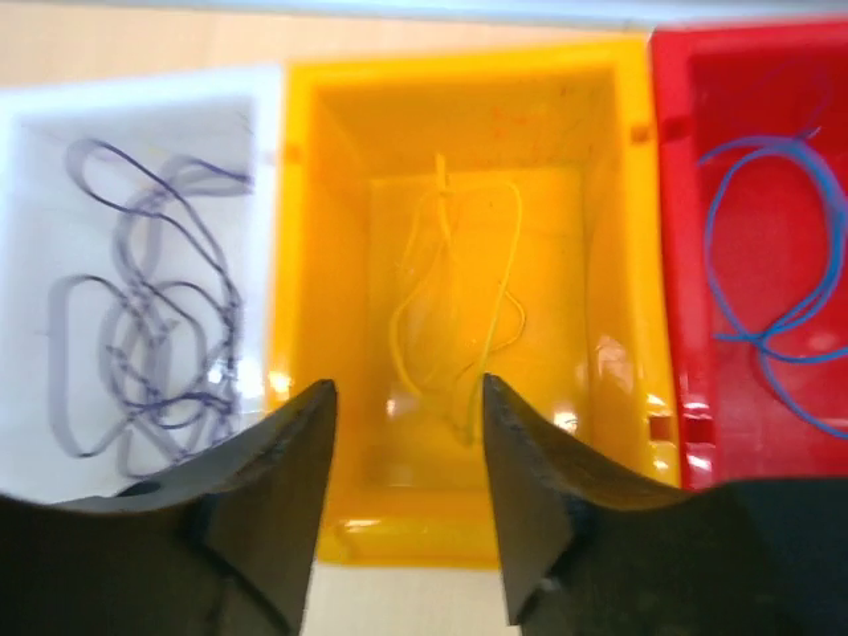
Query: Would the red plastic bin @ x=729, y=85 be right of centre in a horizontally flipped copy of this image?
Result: no
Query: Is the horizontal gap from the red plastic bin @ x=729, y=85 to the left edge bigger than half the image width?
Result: yes
